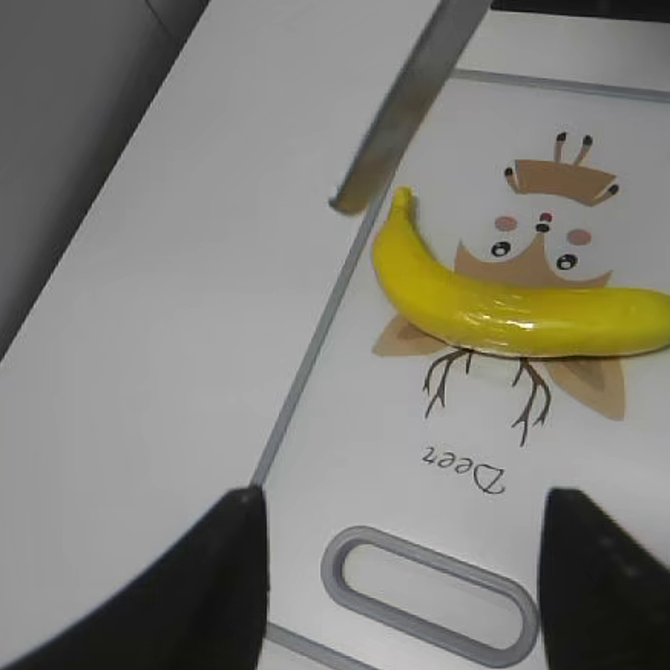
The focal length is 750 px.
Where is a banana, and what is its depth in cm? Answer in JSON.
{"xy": [477, 315], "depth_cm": 39.0}
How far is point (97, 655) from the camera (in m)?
0.074
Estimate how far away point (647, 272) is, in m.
0.412
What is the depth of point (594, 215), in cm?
43.5
